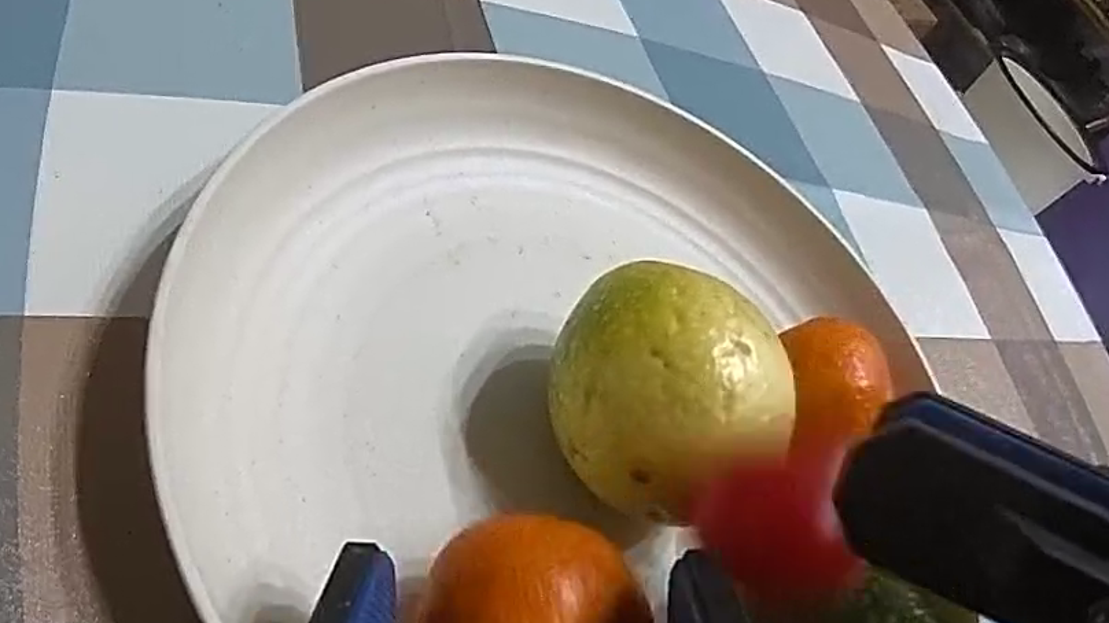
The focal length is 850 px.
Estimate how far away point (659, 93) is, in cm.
28.2
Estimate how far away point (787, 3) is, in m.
0.388
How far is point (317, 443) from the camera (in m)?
0.154
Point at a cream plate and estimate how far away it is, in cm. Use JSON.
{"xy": [369, 287], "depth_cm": 17.7}
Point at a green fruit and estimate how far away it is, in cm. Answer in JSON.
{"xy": [667, 373], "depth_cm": 14.7}
